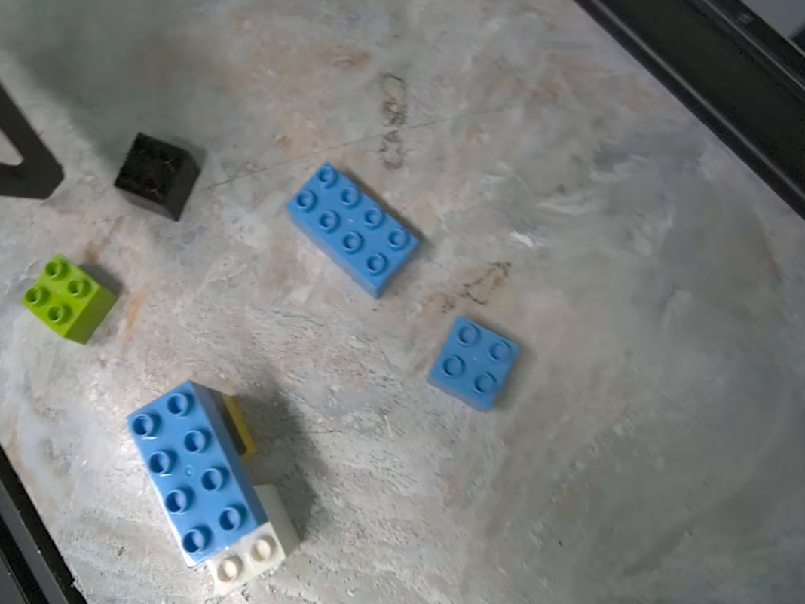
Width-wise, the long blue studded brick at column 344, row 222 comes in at 3 centimeters.
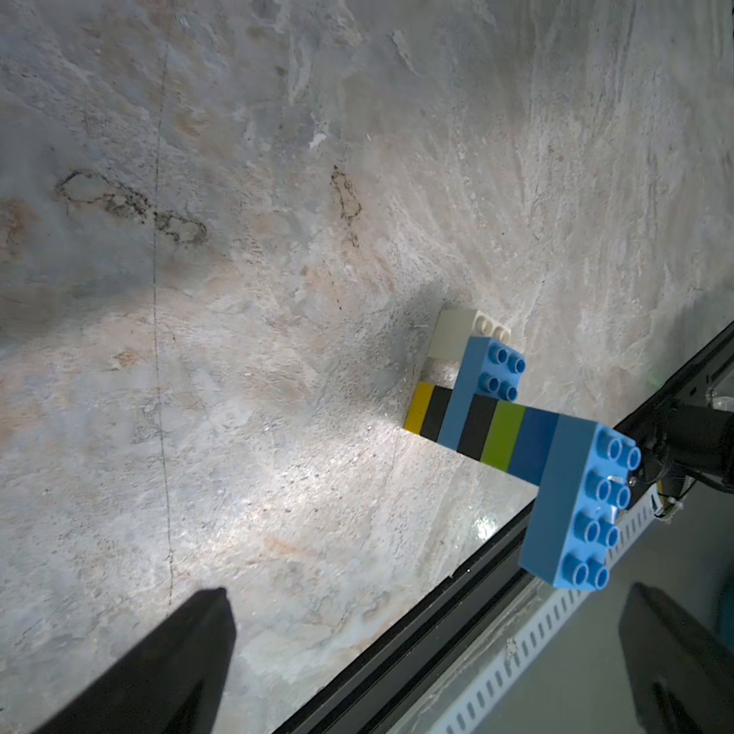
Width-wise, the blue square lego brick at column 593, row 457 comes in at 3 centimeters.
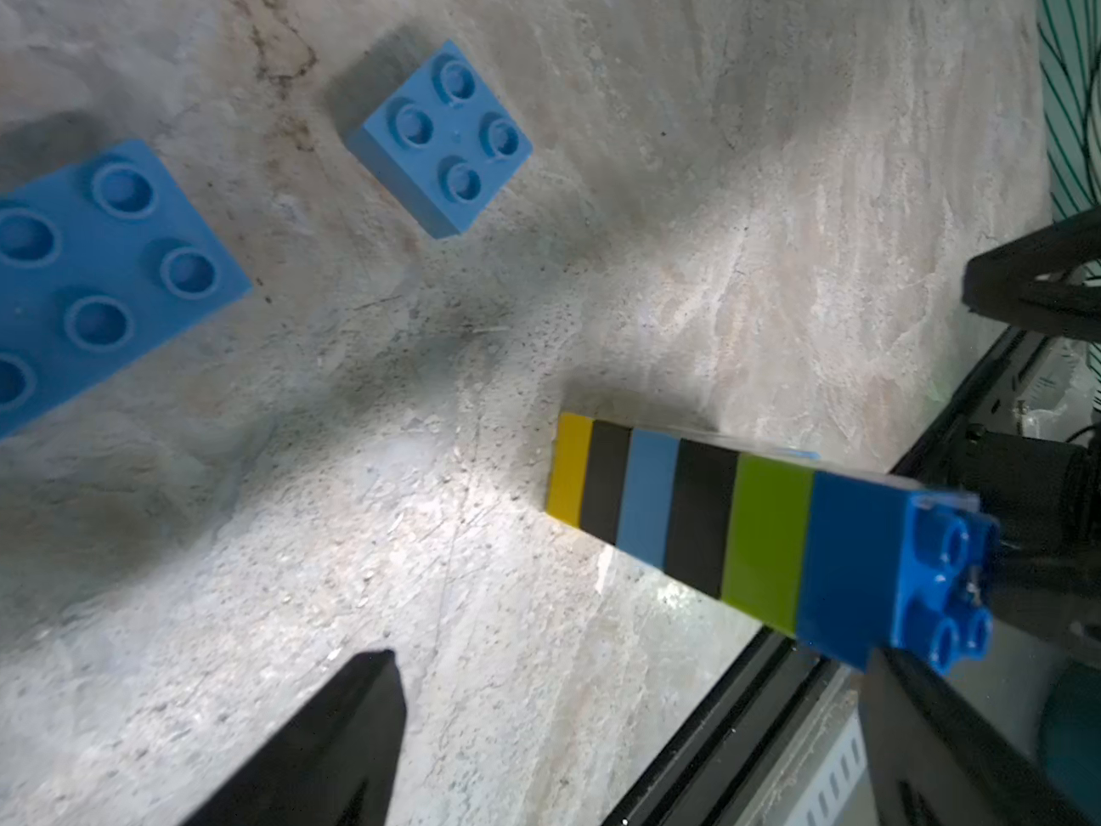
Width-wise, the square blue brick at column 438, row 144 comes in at 3 centimeters.
